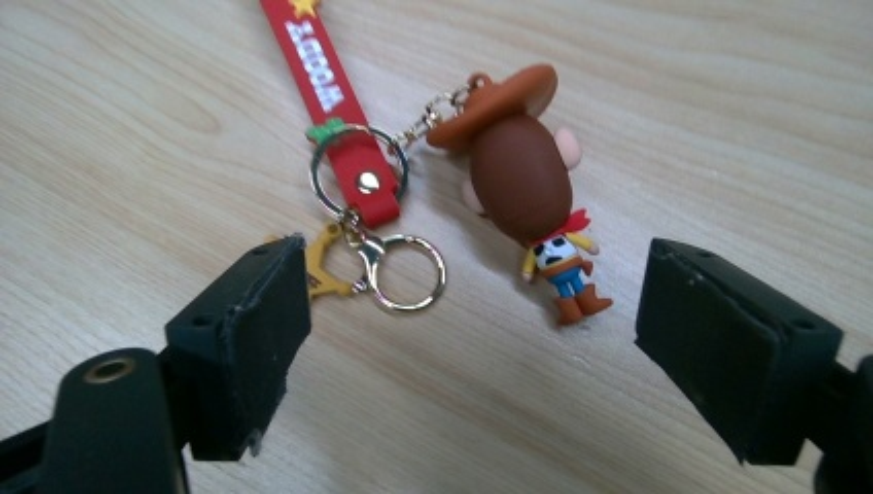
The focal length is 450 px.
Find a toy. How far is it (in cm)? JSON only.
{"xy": [521, 159], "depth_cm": 11.9}
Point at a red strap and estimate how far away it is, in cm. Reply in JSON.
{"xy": [355, 157], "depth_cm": 14.0}
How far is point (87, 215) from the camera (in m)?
0.138
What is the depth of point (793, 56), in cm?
16.6
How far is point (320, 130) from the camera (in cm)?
14.3
